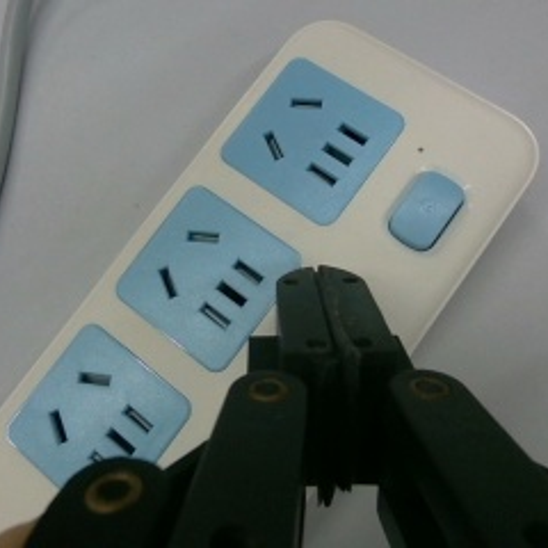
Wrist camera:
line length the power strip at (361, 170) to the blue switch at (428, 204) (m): 0.018
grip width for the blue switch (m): 0.011
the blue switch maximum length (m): 0.018
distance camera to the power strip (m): 0.118
